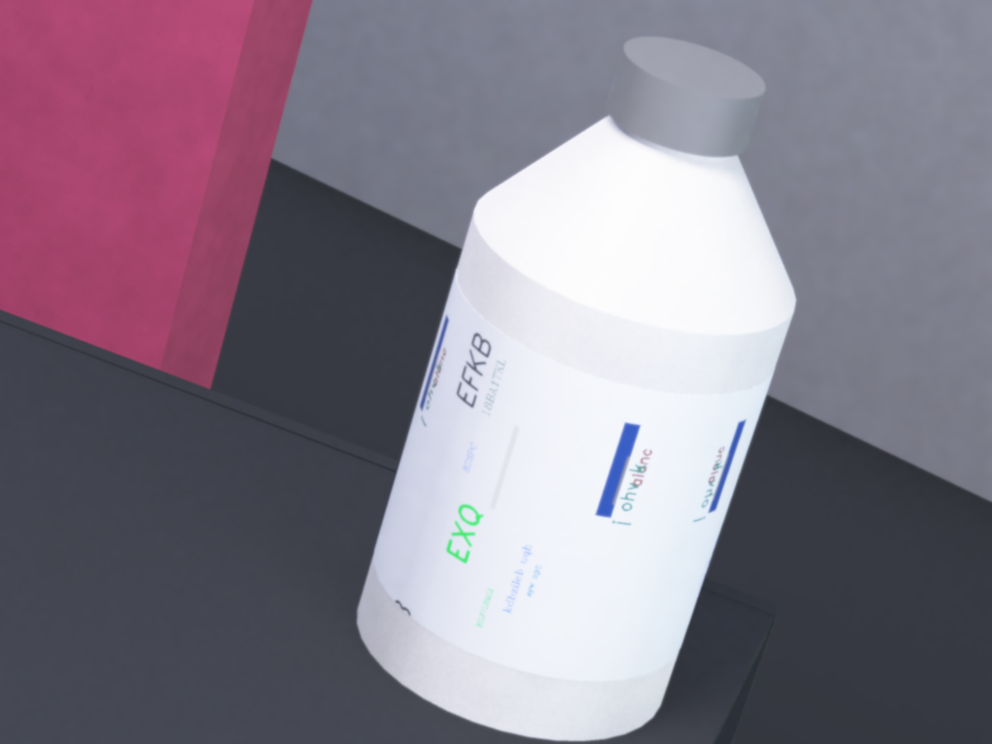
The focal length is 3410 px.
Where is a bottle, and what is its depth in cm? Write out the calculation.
Location: (585, 413)
Endpoints: (481, 724), (704, 47)
Size in pixels = √((704 − 481)² + (724 − 47)²) = 713 px
Real size ≈ 14.8 cm
Depth = focal length × real size / size in pixels = 3410 × 14.8 / 713 = 70.8 cm
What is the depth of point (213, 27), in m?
1.98
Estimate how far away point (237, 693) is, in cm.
70.0
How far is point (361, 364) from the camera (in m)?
3.94
